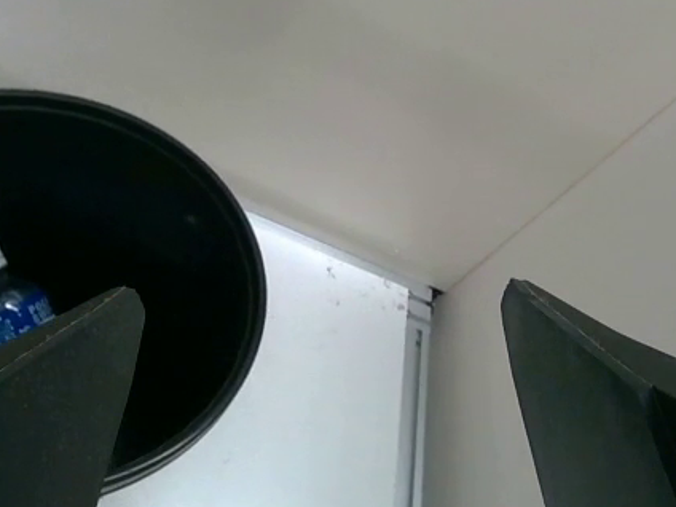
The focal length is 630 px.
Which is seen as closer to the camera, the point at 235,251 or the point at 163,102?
the point at 235,251

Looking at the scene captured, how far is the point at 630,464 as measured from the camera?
85 millimetres

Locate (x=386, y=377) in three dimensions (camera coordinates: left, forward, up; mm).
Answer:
(-55, 720, -139)

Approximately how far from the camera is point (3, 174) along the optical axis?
0.403 meters

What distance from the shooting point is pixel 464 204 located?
2.338ft

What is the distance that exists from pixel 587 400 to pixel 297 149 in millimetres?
605

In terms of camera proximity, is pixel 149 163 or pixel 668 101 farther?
pixel 668 101

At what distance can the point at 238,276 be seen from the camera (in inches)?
15.22

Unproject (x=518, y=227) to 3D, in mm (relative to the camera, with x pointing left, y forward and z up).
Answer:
(-209, 726, 31)

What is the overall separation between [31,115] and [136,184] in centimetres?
7.8

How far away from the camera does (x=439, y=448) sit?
700 millimetres

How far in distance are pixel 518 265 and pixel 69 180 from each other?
1.572 ft

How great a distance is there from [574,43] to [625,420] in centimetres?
52.9

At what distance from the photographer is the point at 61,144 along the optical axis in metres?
0.398

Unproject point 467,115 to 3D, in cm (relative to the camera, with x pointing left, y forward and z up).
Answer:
(-12.9, 61.7, 13.7)

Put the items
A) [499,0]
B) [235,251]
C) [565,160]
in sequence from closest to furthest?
[235,251], [499,0], [565,160]

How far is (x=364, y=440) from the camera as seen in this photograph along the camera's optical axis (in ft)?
2.177

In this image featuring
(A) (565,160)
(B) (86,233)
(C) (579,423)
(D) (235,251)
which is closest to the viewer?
(C) (579,423)

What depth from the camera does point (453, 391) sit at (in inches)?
28.70

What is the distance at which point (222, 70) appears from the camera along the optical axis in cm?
61.6

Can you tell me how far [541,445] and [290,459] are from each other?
20.62 inches

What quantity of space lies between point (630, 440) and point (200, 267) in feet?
1.183
